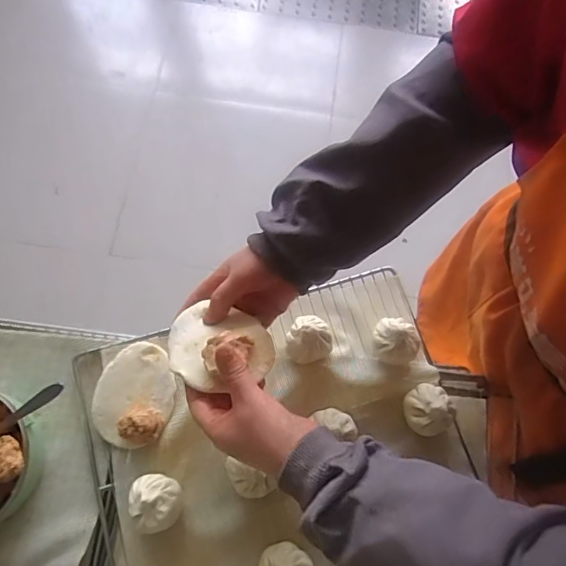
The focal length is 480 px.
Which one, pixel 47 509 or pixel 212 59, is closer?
pixel 47 509

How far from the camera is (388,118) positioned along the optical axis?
408 millimetres

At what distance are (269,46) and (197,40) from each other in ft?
0.84

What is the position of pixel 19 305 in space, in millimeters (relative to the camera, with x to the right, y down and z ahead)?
(-833, 71, 1540)

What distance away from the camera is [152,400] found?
534 millimetres

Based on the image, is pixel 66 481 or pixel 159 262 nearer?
pixel 66 481

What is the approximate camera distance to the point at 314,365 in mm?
549

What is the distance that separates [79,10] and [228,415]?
187.9 cm

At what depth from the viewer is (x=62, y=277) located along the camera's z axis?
158.0cm

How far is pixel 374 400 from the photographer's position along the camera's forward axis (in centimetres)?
54.3

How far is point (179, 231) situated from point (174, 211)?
76 millimetres

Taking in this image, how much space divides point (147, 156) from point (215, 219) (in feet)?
1.03

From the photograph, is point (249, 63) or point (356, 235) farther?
point (249, 63)

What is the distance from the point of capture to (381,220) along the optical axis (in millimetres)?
436

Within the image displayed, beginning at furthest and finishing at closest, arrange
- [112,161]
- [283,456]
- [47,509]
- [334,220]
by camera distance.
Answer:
[112,161] > [47,509] > [334,220] > [283,456]

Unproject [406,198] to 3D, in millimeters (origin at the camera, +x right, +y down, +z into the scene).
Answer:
(111, -76, 433)

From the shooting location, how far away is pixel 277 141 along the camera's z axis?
5.914 ft

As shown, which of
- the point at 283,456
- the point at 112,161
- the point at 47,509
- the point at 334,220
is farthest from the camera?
the point at 112,161

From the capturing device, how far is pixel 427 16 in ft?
5.80

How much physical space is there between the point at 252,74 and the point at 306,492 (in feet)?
5.45

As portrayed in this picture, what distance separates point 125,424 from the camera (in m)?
0.51

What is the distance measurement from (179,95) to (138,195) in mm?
376

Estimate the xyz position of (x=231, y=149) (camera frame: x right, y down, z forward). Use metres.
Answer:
(-0.187, -0.487, 1.767)
